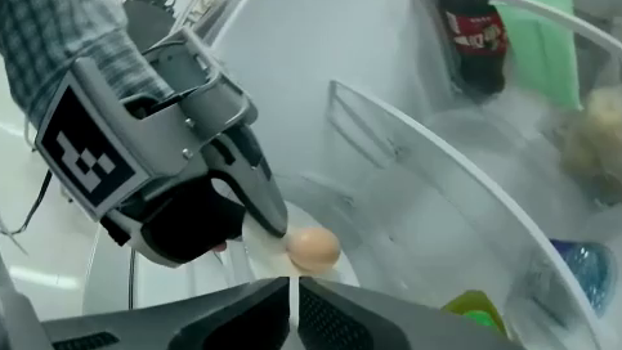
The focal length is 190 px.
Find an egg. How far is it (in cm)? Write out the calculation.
Location: (312, 250)
Edges: (286, 250), (340, 250)
Span in the image = 340 - 286 = 54 px
True span: about 4.8 cm
Depth = focal length * true span / span in the image = 190 * 4.8 / 54 = 16.9 cm
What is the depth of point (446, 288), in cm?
29.0
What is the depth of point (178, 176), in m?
0.085
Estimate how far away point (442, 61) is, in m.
0.279
